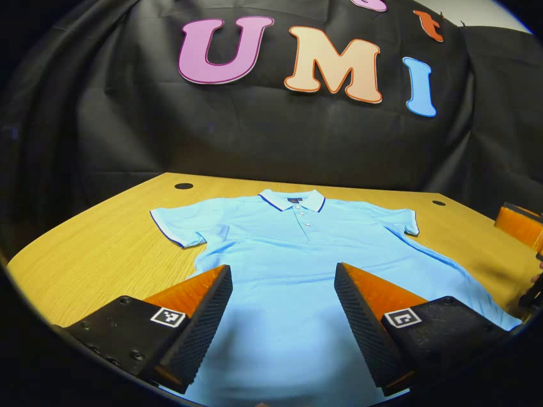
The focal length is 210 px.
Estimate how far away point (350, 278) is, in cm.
11.8
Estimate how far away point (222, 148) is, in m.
0.614
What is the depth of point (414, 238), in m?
0.326
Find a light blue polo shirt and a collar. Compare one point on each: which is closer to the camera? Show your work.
Light blue polo shirt: at (288, 308), depth: about 16.7 cm
Collar: at (313, 201), depth: about 49.5 cm
Depths: 16.7 < 49.5
Closer to the camera: light blue polo shirt
